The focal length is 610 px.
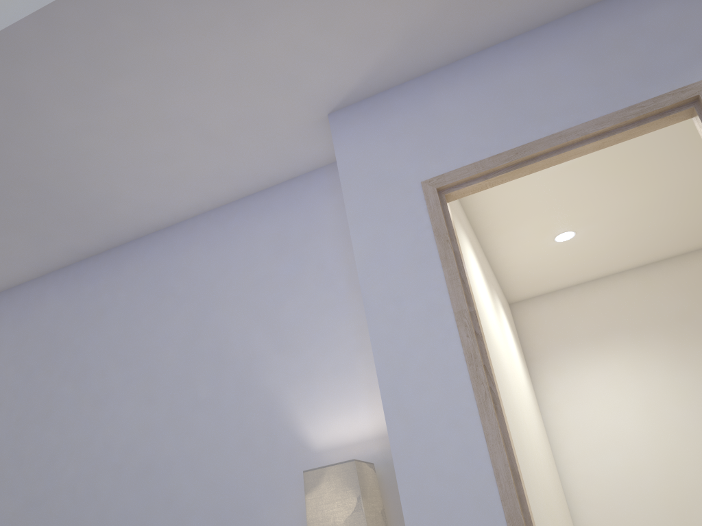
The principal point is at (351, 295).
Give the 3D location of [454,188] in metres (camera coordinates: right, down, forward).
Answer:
(0.36, -0.37, 2.11)

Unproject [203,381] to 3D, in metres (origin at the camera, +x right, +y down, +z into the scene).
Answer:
(-0.63, 0.37, 2.58)

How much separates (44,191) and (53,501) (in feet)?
4.44

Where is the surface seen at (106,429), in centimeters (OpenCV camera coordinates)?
(-108, 60, 269)

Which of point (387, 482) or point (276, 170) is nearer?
point (387, 482)

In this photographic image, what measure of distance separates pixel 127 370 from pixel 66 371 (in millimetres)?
364

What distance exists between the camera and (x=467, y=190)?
2.12m

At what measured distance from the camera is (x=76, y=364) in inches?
114

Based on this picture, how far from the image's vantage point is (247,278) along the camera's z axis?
2.67 m

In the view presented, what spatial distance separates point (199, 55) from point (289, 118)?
454mm

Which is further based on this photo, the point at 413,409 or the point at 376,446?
the point at 376,446

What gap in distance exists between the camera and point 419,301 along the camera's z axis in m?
2.00

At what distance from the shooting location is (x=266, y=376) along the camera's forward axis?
97.5 inches

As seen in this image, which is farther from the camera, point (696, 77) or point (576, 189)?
point (576, 189)

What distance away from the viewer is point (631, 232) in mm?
3892

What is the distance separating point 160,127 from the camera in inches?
91.1

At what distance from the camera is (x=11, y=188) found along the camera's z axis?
249 cm

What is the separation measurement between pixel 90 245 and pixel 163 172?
27.5 inches

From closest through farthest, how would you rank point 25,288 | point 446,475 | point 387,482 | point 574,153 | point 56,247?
point 446,475 < point 574,153 < point 387,482 < point 56,247 < point 25,288

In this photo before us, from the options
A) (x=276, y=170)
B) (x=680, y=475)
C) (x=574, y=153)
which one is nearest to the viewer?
(x=574, y=153)

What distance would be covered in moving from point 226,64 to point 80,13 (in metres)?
0.47

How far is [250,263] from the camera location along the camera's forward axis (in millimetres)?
2689

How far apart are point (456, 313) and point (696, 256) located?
3234 millimetres
